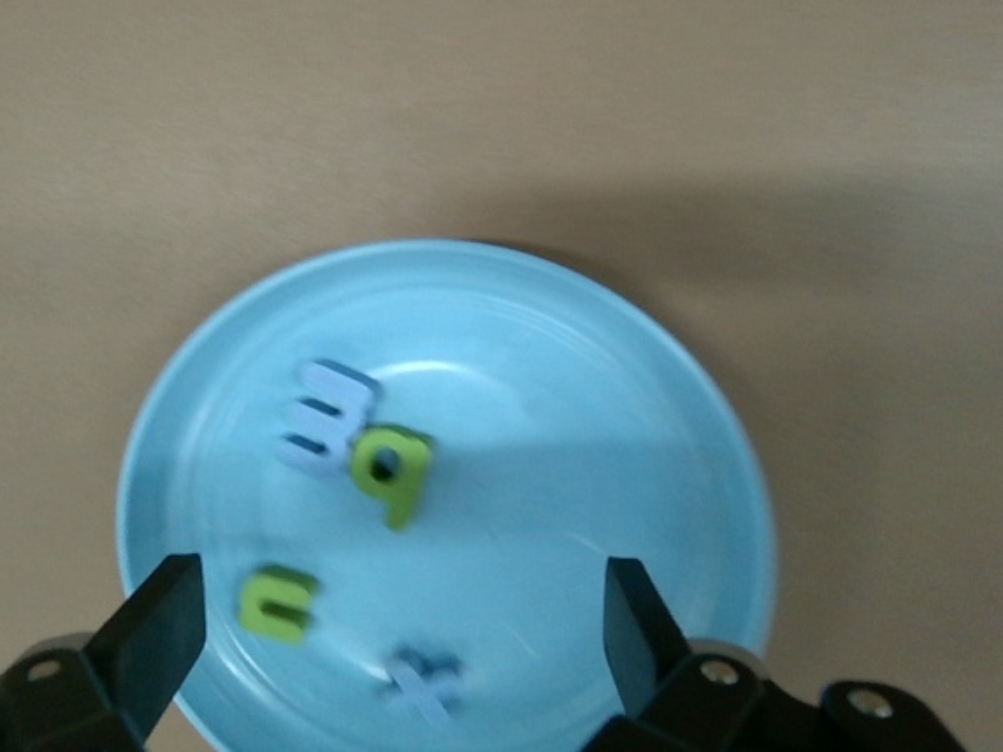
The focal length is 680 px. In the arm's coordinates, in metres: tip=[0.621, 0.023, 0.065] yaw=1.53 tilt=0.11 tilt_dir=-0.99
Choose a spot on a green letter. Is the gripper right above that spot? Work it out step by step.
Green letter: pixel (394, 477)
Spot straight below the gripper: (432, 496)
Gap right in the picture ≈ -0.011 m
Gap up in the picture ≈ 0.009 m
Picture right, in the arm's axes = (cos(yaw), sin(yaw)) = (cos(1.53), sin(1.53)) = (0.041, 0.999)
Picture up, in the arm's axes = (-sin(yaw), cos(yaw)) = (-0.999, 0.041)
Move = gap right × picture right + gap up × picture up = -0.011 × (0.041, 0.999) + 0.009 × (-0.999, 0.041) = (-0.009, -0.011) m
Goal = tip + move = (0.621, 0.023) + (-0.009, -0.011) = (0.612, 0.012) m
Length of the move = √((-0.009)² + (-0.011)²) = 0.014 m
Lined up (within 0.02 m)? 0.014 < 0.02, so yes
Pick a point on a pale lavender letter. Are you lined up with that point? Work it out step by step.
Pale lavender letter: pixel (325, 419)
Spot straight below the gripper: (432, 496)
Gap right in the picture ≈ -0.032 m
Gap up in the picture ≈ 0.028 m
Picture right, in the arm's axes = (cos(yaw), sin(yaw)) = (cos(1.53), sin(1.53)) = (0.041, 0.999)
Picture up, in the arm's axes = (-sin(yaw), cos(yaw)) = (-0.999, 0.041)
Move = gap right × picture right + gap up × picture up = -0.032 × (0.041, 0.999) + 0.028 × (-0.999, 0.041) = (-0.029, -0.031) m
Goal = tip + move = (0.621, 0.023) + (-0.029, -0.031) = (0.592, -0.008) m
Length of the move = √((-0.029)² + (-0.031)²) = 0.042 m
Lined up (within 0.02 m)? 0.042 ≥ 0.02, so no
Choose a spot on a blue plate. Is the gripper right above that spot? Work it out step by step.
Blue plate: pixel (582, 383)
Spot straight below the gripper: (432, 496)
Gap right in the picture ≈ 0.048 m
Gap up in the picture ≈ 0.039 m
Picture right, in the arm's axes = (cos(yaw), sin(yaw)) = (cos(1.53), sin(1.53)) = (0.041, 0.999)
Picture up, in the arm's axes = (-sin(yaw), cos(yaw)) = (-0.999, 0.041)
Move = gap right × picture right + gap up × picture up = 0.048 × (0.041, 0.999) + 0.039 × (-0.999, 0.041) = (-0.037, 0.050) m
Goal = tip + move = (0.621, 0.023) + (-0.037, 0.050) = (0.584, 0.073) m
Length of the move = √((-0.037)² + 0.050²) = 0.062 m
Lined up (within 0.02 m)? 0.062 ≥ 0.02, so no
